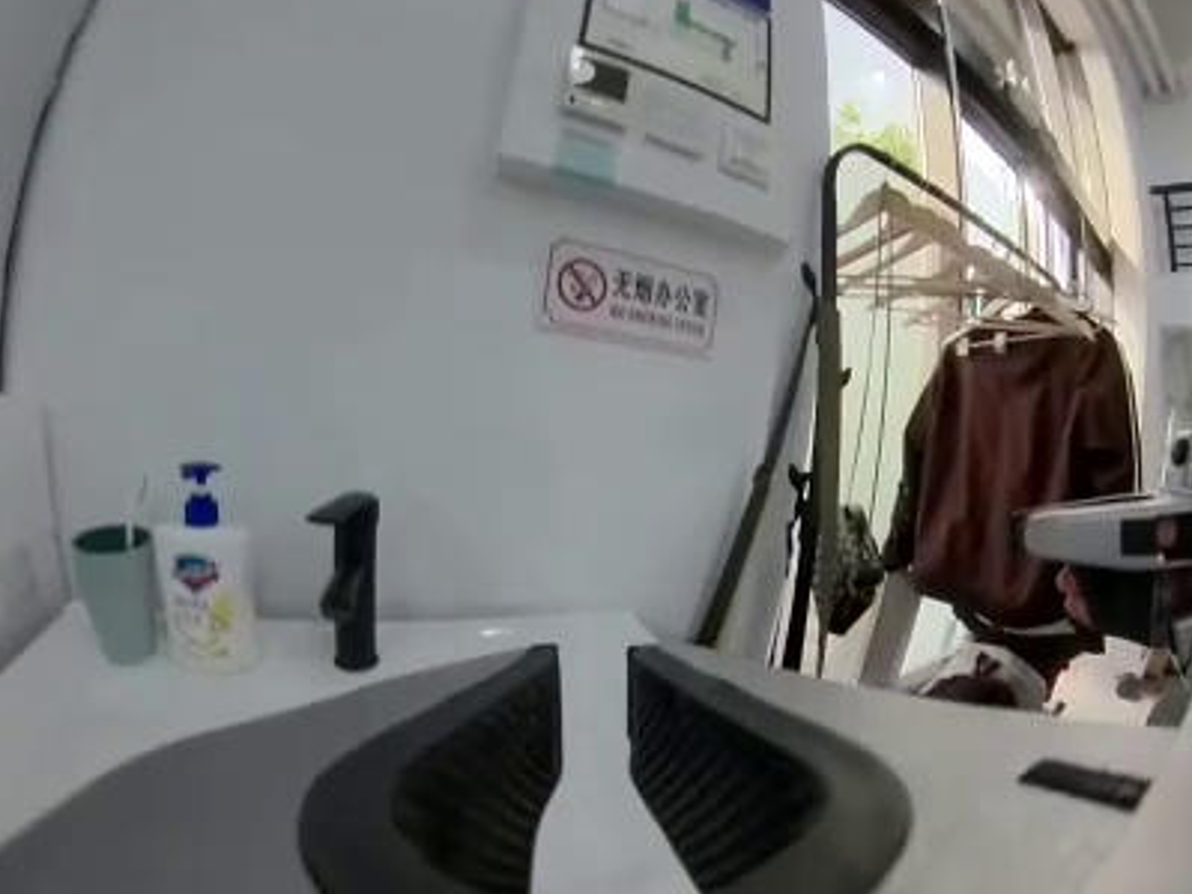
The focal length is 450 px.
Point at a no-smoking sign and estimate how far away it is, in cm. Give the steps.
Pixel: (628, 294)
Endpoints: (623, 341), (637, 258)
Size in pixels = sqrt((637 - 623)**2 + (341 - 258)**2) = 84 px
True size ~ 11.4 cm
Depth = focal length * true size / size in pixels = 450 * 11.4 / 84 = 61.1 cm
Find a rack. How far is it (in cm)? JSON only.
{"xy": [829, 318], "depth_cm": 59.0}
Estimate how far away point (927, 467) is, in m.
1.02
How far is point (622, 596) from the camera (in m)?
0.61
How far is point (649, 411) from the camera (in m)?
0.60
